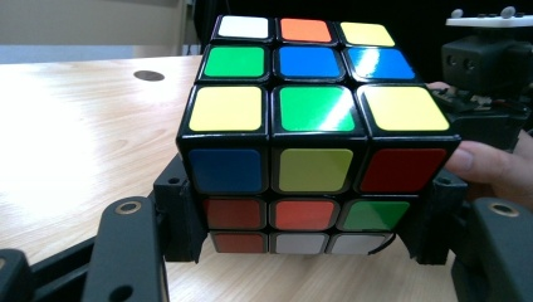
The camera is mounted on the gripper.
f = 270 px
What does the colour cube located at 317,141 measure across? Tell me briefly.
Answer:
Probably around 6.6 centimeters.
